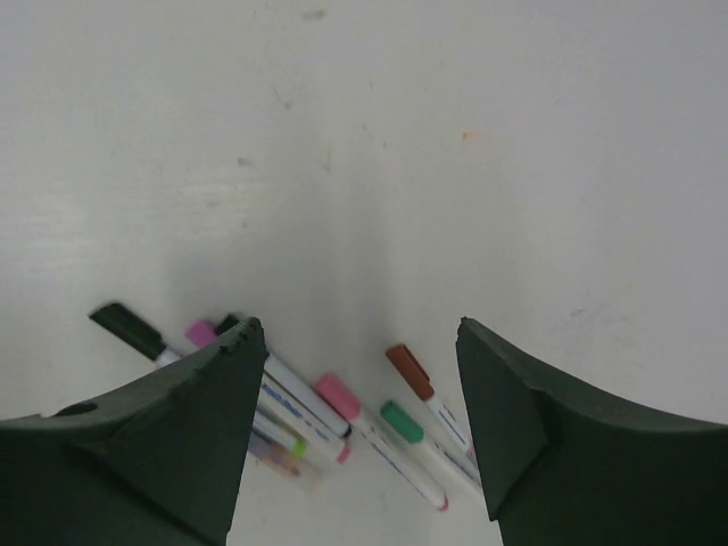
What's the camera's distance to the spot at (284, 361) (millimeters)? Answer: 266 mm
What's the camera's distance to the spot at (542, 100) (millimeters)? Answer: 302 mm
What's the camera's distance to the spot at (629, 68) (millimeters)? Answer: 319 mm
